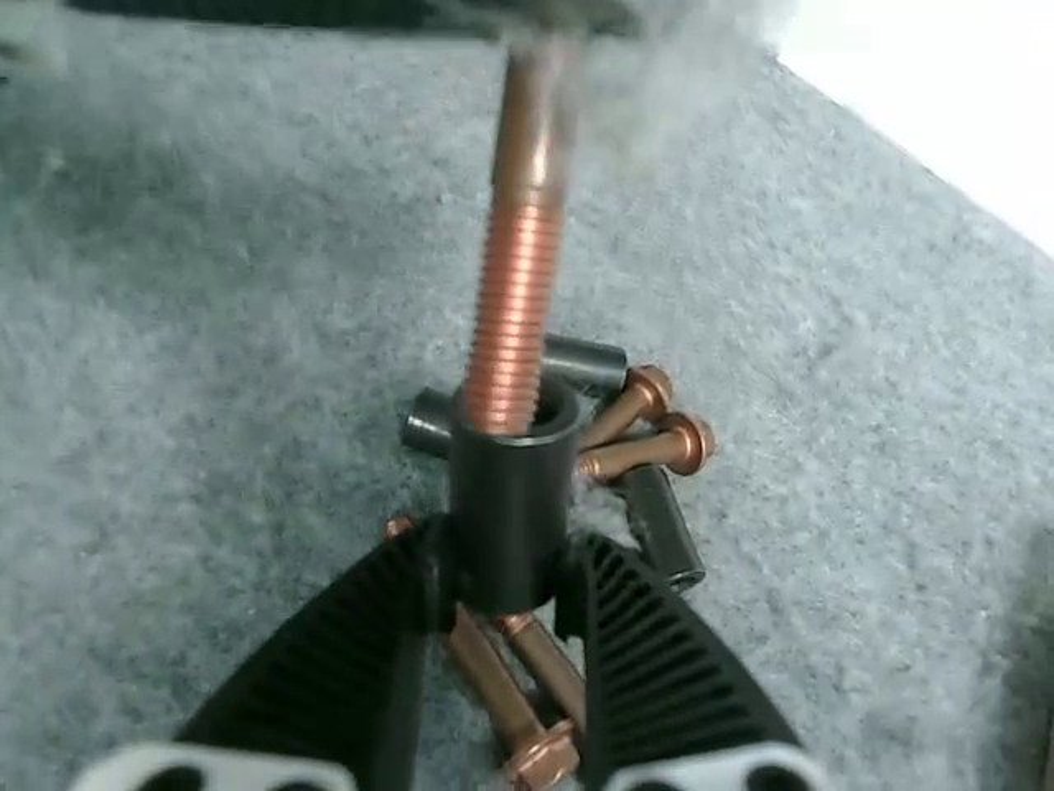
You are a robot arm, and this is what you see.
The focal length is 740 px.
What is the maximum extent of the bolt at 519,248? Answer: 0.051 metres
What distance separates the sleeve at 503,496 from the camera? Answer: 0.109 metres
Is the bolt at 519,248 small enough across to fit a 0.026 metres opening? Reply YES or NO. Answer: YES
